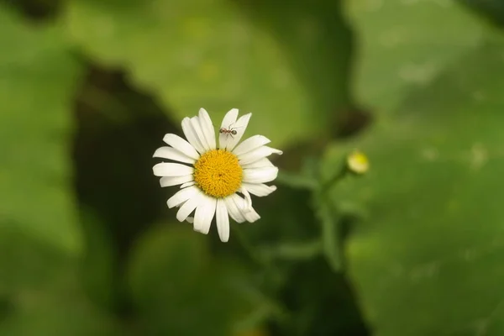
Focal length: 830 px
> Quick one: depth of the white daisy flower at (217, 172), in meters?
The distance from the camera to the white daisy flower at (217, 172) is 0.229 m.
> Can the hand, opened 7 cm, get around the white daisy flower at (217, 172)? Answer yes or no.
yes
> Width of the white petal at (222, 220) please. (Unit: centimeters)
The true width of the white petal at (222, 220) is 0.3 cm.
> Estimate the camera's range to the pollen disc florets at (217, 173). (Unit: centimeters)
The estimated depth of the pollen disc florets at (217, 173) from the camera is 22.9 cm.
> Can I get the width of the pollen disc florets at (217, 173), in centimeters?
Side to side, the width of the pollen disc florets at (217, 173) is about 1.4 cm.
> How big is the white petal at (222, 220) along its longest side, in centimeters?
The object referred to as the white petal at (222, 220) is roughly 1.2 cm long.
